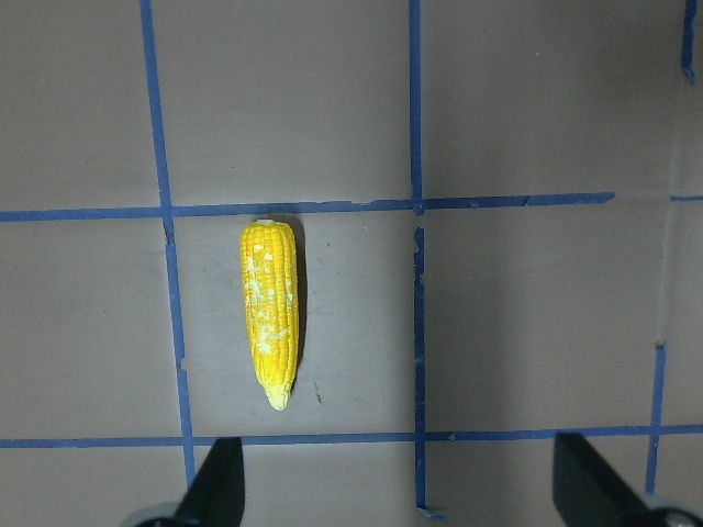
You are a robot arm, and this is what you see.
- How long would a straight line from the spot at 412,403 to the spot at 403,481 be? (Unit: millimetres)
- That's roughly 87mm.
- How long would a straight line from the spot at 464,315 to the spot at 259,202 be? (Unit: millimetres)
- That's roughly 224mm.
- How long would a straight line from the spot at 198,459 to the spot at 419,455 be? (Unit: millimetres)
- That's roughly 227mm.
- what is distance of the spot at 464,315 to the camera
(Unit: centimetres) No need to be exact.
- Somewhere near 50cm.
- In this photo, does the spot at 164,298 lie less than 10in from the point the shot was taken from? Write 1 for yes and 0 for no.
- 0
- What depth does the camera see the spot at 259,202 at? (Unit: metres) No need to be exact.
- Depth: 0.48m.
